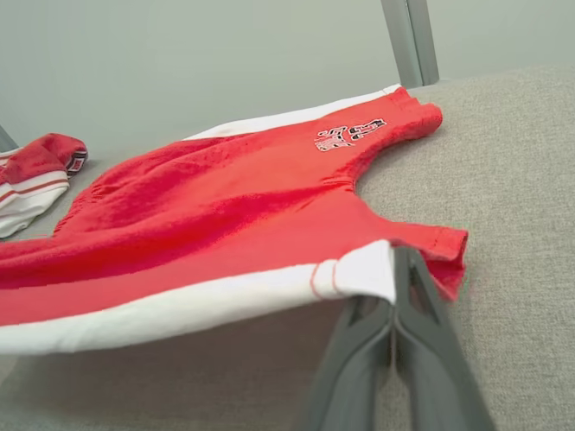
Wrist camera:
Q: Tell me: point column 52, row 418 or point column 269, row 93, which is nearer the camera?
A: point column 52, row 418
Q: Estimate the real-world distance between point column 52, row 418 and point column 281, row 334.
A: 0.136 m
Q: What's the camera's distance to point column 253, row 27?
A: 0.743 m
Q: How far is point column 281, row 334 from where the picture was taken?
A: 0.220 m
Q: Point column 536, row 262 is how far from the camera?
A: 0.190 m
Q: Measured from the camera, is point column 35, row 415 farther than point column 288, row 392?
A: yes
